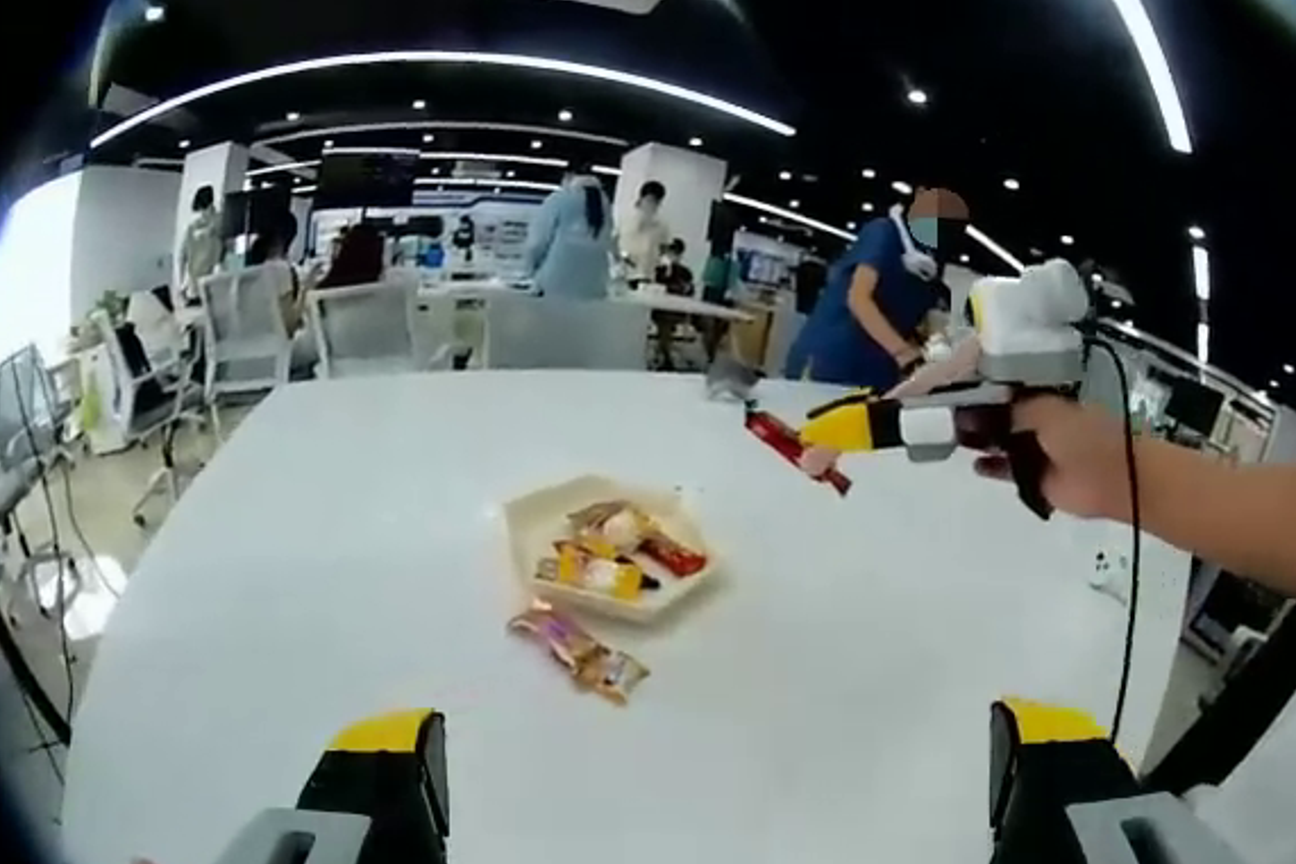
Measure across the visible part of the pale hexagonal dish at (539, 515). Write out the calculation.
Real span ≈ 20.0 cm
Opposite edges: (507, 524), (713, 571)
Span in the image = √((713 − 507)² + (571 − 524)²) = 211 px
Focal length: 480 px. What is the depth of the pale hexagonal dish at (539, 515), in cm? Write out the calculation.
Distance from the camera = focal length × real span ÷ span in the image = 480 × 20.0 ÷ 211 = 45.5 cm
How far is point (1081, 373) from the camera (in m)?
0.217
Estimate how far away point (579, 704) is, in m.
0.296
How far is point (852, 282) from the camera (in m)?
1.392
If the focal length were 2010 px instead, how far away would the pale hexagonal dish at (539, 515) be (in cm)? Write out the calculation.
Distance from the camera = focal length × real span ÷ span in the image = 2010 × 20.0 ÷ 211 = 190.5 cm
